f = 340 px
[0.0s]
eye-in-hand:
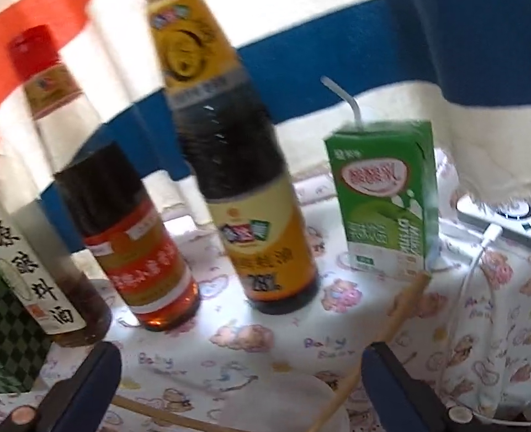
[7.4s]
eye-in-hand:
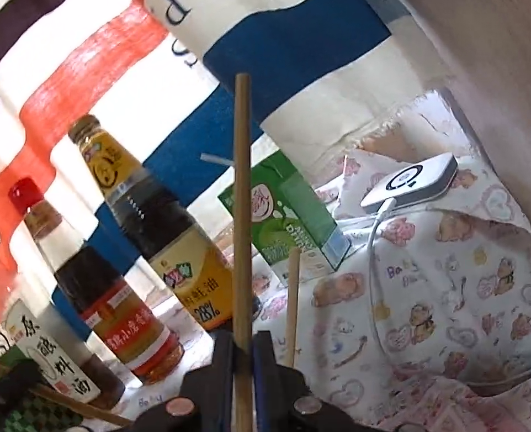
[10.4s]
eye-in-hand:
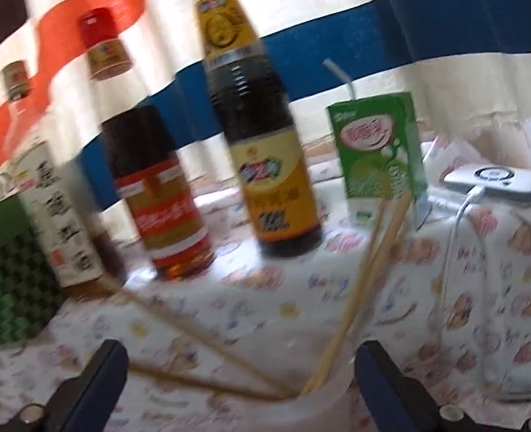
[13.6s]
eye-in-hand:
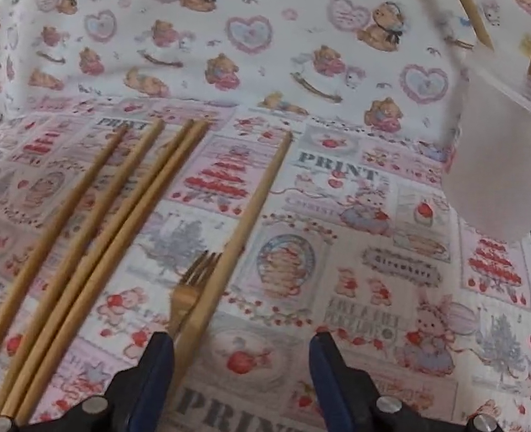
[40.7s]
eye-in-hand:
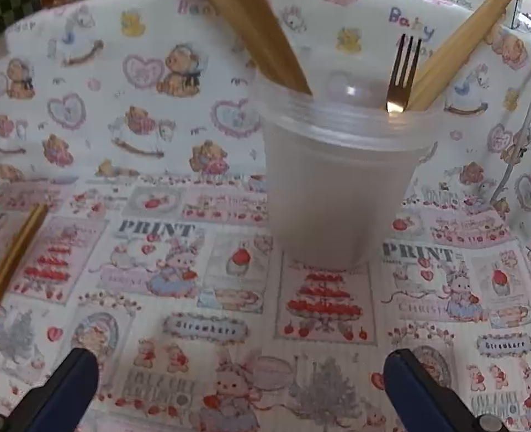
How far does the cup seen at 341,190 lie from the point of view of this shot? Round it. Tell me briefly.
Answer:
15 centimeters, roughly.
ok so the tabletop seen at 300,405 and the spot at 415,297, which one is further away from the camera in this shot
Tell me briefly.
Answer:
That's the spot at 415,297.
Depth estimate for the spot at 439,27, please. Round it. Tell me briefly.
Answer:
Estimated at 16 centimeters.
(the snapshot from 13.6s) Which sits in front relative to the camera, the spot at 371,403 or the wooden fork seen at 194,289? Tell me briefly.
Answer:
The spot at 371,403 sits closer.
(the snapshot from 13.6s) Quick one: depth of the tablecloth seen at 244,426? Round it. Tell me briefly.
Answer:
11 centimeters from the camera.
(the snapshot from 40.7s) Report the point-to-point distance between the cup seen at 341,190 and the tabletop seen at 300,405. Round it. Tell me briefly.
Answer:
That's roughly 10 centimeters.
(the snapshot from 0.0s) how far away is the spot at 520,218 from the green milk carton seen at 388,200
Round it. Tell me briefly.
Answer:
Somewhere around 12 centimeters.
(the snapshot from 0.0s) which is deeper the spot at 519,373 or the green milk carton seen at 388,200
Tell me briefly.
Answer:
The spot at 519,373, I'd say.
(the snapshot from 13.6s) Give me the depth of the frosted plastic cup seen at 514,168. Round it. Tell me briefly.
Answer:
Its depth is about 14 centimeters.
